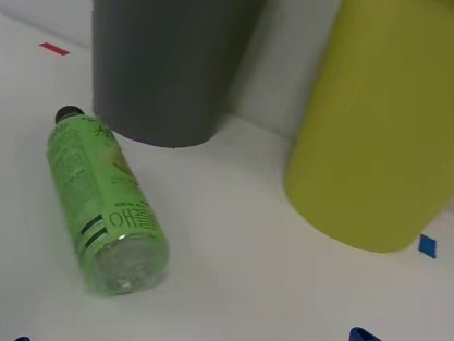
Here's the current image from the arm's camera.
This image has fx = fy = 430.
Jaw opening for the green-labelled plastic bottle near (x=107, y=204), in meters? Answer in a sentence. The span of the green-labelled plastic bottle near (x=107, y=204) from edge to edge is 0.060 m.
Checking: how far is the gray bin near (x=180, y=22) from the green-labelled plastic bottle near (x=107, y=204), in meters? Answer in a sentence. From the gray bin near (x=180, y=22) to the green-labelled plastic bottle near (x=107, y=204) it is 0.204 m.
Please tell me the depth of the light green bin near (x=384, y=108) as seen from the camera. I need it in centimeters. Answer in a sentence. From the lens, the light green bin near (x=384, y=108) is about 34.0 cm away.
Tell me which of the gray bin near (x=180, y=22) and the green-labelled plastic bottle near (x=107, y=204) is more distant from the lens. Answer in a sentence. Of the gray bin near (x=180, y=22) and the green-labelled plastic bottle near (x=107, y=204), the one with the larger depth is the gray bin.
